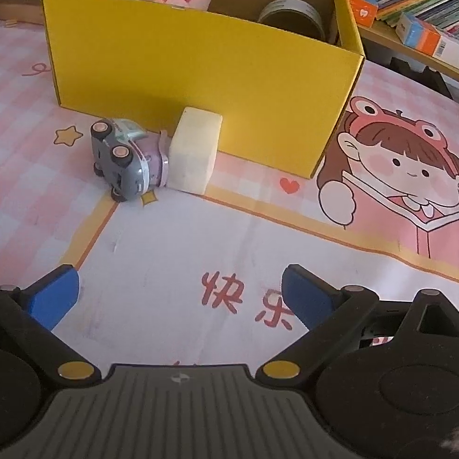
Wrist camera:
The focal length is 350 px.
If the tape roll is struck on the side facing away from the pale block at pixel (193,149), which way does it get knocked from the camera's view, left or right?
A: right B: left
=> B
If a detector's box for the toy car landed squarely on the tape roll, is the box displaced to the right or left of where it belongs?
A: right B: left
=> A
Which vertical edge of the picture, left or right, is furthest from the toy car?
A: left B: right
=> B
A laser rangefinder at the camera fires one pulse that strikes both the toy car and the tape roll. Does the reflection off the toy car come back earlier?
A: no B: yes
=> B
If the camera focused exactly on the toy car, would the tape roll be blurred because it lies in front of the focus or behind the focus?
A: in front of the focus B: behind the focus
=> B
